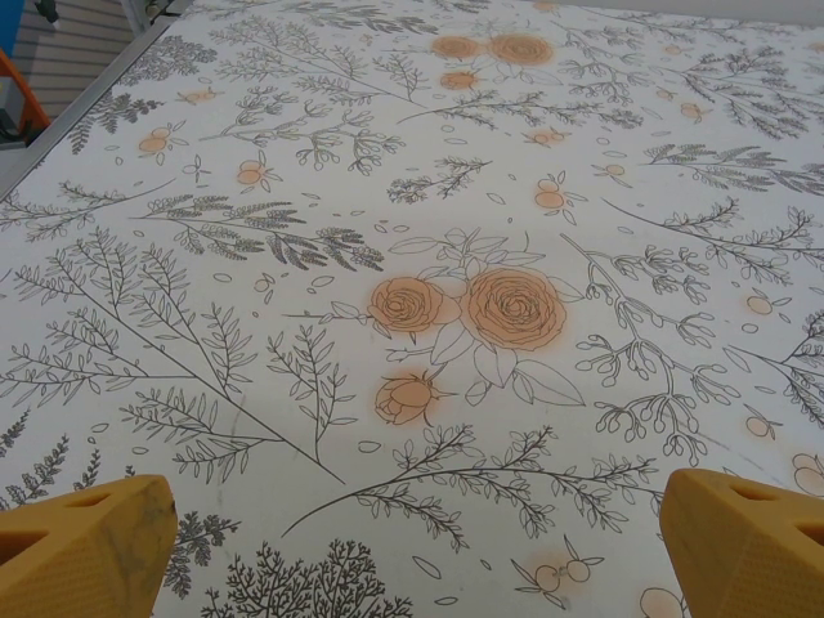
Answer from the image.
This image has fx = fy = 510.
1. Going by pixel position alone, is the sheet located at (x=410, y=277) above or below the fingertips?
In the picture, the sheet located at (x=410, y=277) is above the fingertips.
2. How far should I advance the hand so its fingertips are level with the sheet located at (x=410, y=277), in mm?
Depth-wise, along the approach, the sheet located at (x=410, y=277) lies in front of the fingers by 120mm.
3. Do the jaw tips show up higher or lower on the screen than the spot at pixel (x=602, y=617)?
The jaw tips are higher in the photo.
